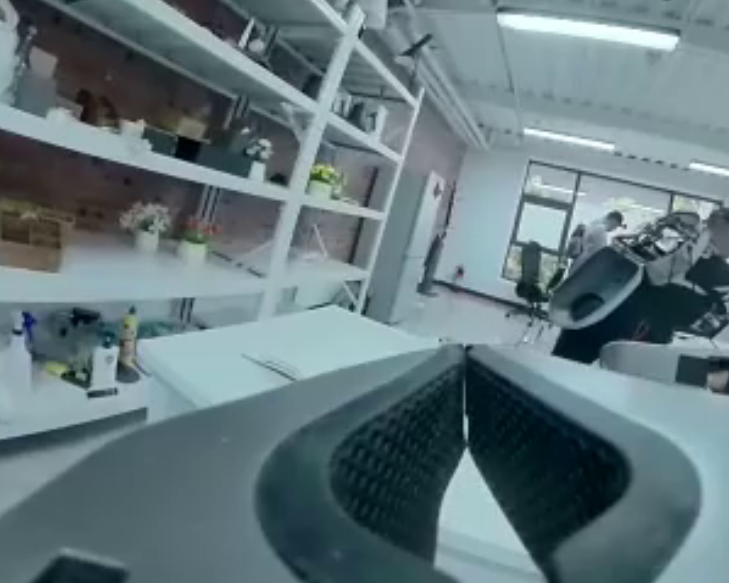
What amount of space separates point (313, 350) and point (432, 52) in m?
2.970

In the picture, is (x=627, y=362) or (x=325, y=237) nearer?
(x=627, y=362)

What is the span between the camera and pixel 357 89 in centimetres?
245.6

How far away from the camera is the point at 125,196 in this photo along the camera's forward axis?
163.6cm

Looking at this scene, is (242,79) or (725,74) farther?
(725,74)

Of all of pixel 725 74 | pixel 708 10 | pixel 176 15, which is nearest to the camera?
pixel 176 15

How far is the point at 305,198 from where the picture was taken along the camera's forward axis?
1.772m

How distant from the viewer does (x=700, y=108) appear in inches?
92.77

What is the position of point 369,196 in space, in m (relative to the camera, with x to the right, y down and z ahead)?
(0.029, -0.909, 3.529)

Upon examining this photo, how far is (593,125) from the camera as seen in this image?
3440 mm

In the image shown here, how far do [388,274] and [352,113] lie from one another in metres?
1.665

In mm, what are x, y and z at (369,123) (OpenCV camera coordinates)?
(-1, -991, 2058)

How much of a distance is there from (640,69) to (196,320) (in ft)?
12.787

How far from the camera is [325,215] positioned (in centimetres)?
308.6

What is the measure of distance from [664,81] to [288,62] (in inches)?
128.34

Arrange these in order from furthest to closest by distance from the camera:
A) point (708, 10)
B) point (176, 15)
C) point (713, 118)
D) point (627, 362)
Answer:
point (713, 118)
point (708, 10)
point (176, 15)
point (627, 362)

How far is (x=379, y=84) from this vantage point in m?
2.181

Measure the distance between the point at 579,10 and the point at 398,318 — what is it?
306.7cm

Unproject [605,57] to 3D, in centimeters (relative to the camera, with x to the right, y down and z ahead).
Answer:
(204.5, -193.5, 224.8)

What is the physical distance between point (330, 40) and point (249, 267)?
1.245 metres

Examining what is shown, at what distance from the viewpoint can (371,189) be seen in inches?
138.12

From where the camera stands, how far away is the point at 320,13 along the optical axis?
51.80 inches

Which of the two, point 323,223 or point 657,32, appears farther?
point 323,223
